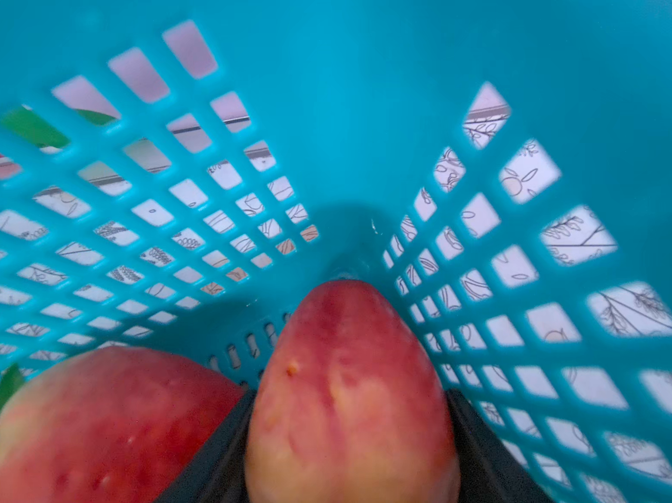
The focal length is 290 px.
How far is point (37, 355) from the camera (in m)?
0.099
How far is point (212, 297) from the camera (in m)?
0.112
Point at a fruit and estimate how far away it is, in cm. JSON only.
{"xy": [351, 441], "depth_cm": 6.9}
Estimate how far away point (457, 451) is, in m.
0.080
